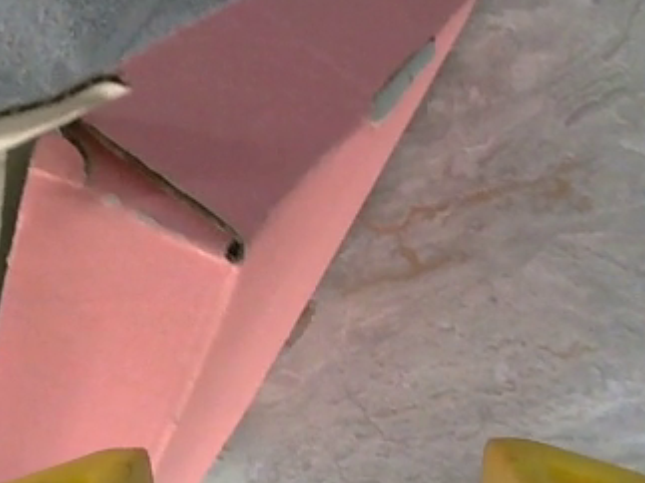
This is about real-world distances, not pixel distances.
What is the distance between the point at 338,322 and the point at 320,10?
13.1 cm

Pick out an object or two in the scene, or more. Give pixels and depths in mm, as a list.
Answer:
- box (248, 148): 115 mm

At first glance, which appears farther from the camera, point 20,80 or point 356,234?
point 20,80

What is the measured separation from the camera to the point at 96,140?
0.10 meters

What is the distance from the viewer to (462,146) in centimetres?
21.5

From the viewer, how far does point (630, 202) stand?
0.652 feet

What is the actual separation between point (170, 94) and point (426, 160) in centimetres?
11.8

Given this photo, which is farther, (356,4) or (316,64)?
(356,4)

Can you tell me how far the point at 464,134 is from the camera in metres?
0.21

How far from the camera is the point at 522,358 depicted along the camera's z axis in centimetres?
23.3

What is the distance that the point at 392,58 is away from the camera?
151mm

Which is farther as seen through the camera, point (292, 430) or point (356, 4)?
point (292, 430)

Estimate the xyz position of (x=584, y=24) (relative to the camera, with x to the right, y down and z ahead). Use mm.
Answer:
(63, -52, 186)

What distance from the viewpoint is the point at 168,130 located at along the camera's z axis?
11.0cm

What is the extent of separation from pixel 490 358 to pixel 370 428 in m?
0.06

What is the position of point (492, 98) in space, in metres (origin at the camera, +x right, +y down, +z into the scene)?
(0.045, -0.038, 0.205)

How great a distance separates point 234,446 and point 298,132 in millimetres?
217

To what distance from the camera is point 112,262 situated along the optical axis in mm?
107
